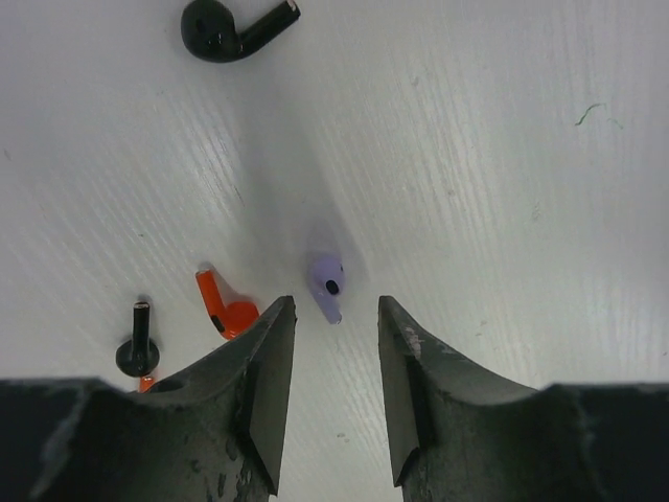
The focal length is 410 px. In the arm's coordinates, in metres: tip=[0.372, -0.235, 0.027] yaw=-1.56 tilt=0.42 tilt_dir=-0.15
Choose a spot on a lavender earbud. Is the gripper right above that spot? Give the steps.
Lavender earbud: at (326, 271)
Going straight down, the gripper lands at: (332, 290)
Offset right in the picture ≈ -0.002 m
Offset up in the picture ≈ 0.007 m
Picture right, in the arm's axes = (cos(yaw), sin(yaw)) = (cos(-1.56), sin(-1.56)) = (0.011, -1.000)
Picture up, in the arm's axes = (-sin(yaw), cos(yaw)) = (1.000, 0.011)
Move = offset right × picture right + offset up × picture up = -0.002 × (0.011, -1.000) + 0.007 × (1.000, 0.011) = (0.007, 0.002) m
Goal = tip + move = (0.372, -0.235) + (0.007, 0.002) = (0.379, -0.233) m
Length of the move = √(0.007² + 0.002²) = 0.007 m
Lined up (within 0.02 m)? 0.007 < 0.02, so yes
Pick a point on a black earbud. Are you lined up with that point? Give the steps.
Black earbud: at (210, 36)
Going straight down, the gripper lands at: (332, 290)
Offset right in the picture ≈ -0.032 m
Offset up in the picture ≈ 0.087 m
Picture right, in the arm's axes = (cos(yaw), sin(yaw)) = (cos(-1.56), sin(-1.56)) = (0.011, -1.000)
Picture up, in the arm's axes = (-sin(yaw), cos(yaw)) = (1.000, 0.011)
Move = offset right × picture right + offset up × picture up = -0.032 × (0.011, -1.000) + 0.087 × (1.000, 0.011) = (0.087, 0.033) m
Goal = tip + move = (0.372, -0.235) + (0.087, 0.033) = (0.459, -0.202) m
Length of the move = √(0.087² + 0.033²) = 0.093 m
Lined up (within 0.02 m)? 0.093 ≥ 0.02, so no
